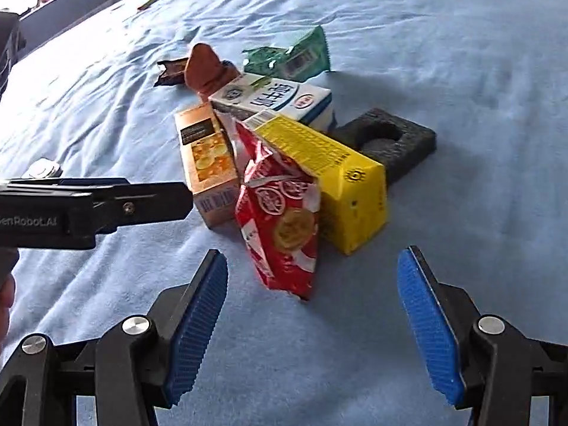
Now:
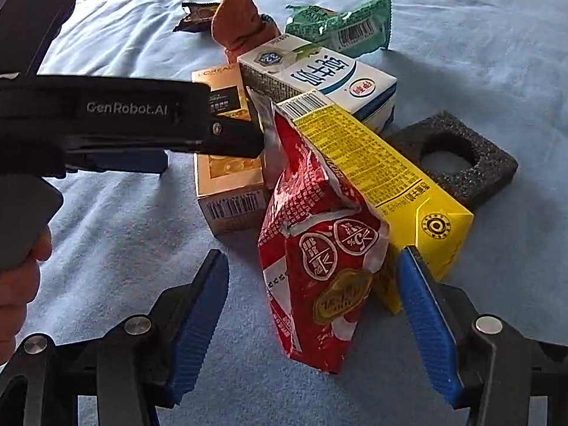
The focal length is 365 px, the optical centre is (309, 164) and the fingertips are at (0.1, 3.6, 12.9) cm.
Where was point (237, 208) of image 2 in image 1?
[222, 200]
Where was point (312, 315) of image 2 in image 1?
[274, 243]
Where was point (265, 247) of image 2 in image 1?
[240, 213]
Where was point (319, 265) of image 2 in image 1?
[272, 206]
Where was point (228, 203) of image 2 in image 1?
[214, 197]
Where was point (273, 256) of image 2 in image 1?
[246, 217]
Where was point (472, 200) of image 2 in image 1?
[397, 165]
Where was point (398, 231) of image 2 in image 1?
[326, 182]
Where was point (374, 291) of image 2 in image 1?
[323, 232]
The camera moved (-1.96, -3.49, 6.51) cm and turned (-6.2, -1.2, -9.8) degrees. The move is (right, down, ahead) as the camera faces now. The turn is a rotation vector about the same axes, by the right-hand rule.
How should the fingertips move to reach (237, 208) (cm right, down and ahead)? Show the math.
Same point in image 1: (222, 200)
Lens distortion: small
Corrected for the turn = (222, 200) rotated by (6.2, 1.2, 9.8) degrees = (229, 146)
Disparity in y = 146 − 208 = -62 px
Pixels from centre = 146 − 164 = -18 px
Depth = (focal length × move down − pixels from centre × move ahead) / disparity = (365 × (-3.49) − (-18) × 6.51) / (-62) = (-1273.85 − (-117.18)) / (-62) = -1156.67 / (-62) = 18.7 cm
Right of the camera = (x − centre x) × depth / focal length = (237 − 309) × 18.7 / 365 = -3.7 cm
Down from the camera = (y − centre y) × depth / focal length = (208 − 164) × 18.7 / 365 = 2.3 cm
Offset = (right, down, depth) − fingertips = (-3.7, 2.3, 18.7) − (0.1, 3.6, 12.9) = (-3.8, -1.3, 5.8) cm
Between the fingers? no
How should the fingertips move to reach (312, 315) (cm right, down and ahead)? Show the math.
Same point in image 1: (274, 243)
Lens distortion: small
Corrected for the turn = (274, 243) rotated by (6.2, 1.2, 9.8) degrees = (273, 196)
Disparity in y = 196 − 315 = -119 px
Pixels from centre = 196 − 164 = 32 px
Depth = (focal length × move down − pixels from centre × move ahead) / disparity = (365 × (-3.49) − 32 × 6.51) / (-119) = (-1273.85 − 208.32) / (-119) = -1482.17 / (-119) = 12.5 cm
Right of the camera ≈ 0.1 cm
Down from the camera ≈ 5.5 cm
Offset = (right, down, depth) − fingertips = (0.1, 5.5, 12.5) − (0.1, 3.6, 12.9) = (0.0, 1.9, -0.4) cm
Between the fingers? maybe
